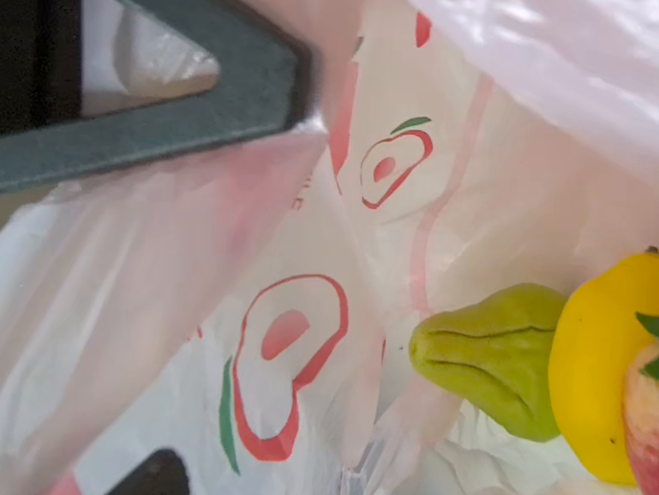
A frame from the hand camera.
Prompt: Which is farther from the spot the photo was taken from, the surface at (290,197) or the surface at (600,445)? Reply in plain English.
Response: The surface at (600,445) is further away.

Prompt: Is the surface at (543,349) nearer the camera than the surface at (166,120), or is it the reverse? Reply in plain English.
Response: the surface at (166,120)

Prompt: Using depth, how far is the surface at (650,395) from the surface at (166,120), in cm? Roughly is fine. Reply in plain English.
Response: Looks like 14 cm.

